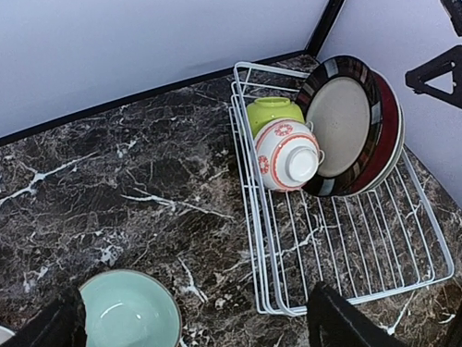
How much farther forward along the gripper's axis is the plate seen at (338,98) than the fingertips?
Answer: 0.384 m
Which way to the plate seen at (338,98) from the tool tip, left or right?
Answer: right
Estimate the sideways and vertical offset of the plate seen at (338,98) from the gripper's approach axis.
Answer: 0.229 m right, 0.045 m down
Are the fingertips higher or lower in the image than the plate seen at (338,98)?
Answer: lower
